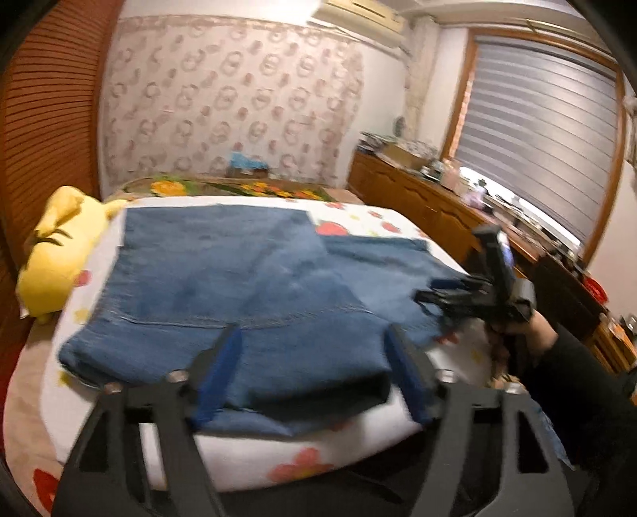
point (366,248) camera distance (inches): 15.3
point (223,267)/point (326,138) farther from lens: point (326,138)
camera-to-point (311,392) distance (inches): 6.4
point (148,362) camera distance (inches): 5.5
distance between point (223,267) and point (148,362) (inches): 5.0
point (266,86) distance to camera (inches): 60.4
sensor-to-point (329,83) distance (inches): 64.6
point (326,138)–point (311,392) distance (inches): 84.2
